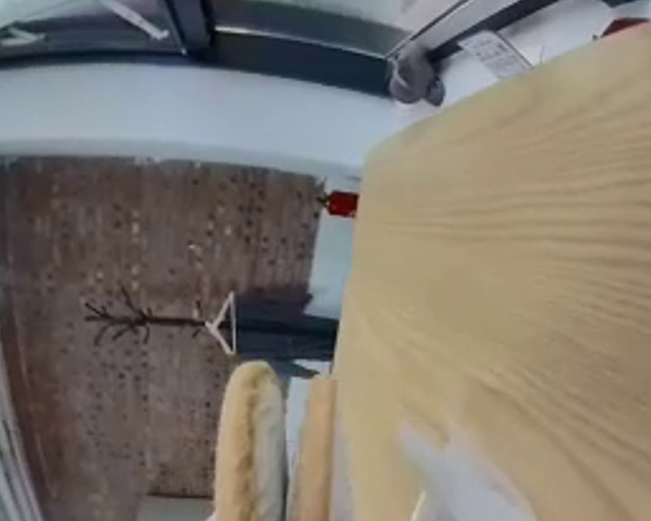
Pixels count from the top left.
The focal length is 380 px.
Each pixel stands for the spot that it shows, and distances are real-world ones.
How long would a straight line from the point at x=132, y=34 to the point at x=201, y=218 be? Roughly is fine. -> 138 centimetres
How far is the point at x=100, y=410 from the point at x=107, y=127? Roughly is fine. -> 223 centimetres
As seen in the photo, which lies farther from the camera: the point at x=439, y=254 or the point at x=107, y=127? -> the point at x=107, y=127
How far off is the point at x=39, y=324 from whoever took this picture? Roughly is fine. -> 224 centimetres
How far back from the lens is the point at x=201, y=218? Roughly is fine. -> 238 centimetres
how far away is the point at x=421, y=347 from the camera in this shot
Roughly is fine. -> 26 centimetres
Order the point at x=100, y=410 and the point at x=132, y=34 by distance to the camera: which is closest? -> the point at x=132, y=34
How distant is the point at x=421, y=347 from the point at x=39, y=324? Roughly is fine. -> 287 centimetres
